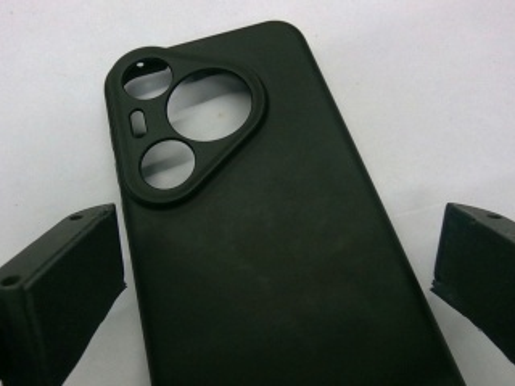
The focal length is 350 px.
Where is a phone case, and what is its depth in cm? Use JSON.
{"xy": [272, 242], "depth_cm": 10.9}
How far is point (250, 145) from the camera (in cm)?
12.1
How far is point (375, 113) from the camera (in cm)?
13.1
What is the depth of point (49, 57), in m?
0.15
